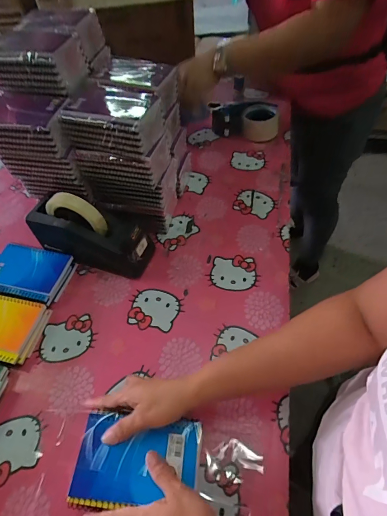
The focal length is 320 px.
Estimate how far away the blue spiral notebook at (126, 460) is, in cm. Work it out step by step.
Endpoints: (76, 462), (199, 461)
Physical size ≈ 13.6 cm
Size in pixels = √((199 - 76)² + (462 - 461)²) = 123 px
Depth = focal length × physical size / size in pixels = 320 × 13.6 / 123 = 35.4 cm
